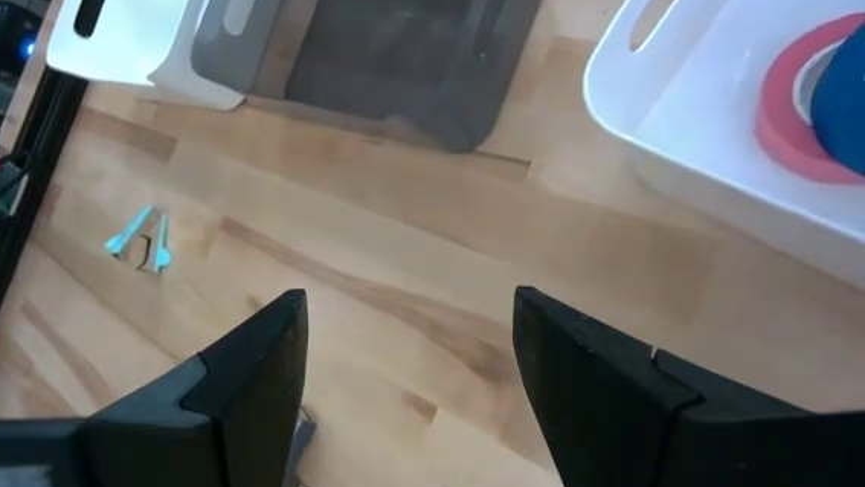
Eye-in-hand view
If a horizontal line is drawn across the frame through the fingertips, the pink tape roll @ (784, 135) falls above it.
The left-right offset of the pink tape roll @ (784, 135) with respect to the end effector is 15.3 centimetres to the right.
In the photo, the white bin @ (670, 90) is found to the right of the gripper.
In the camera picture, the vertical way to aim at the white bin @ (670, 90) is up.
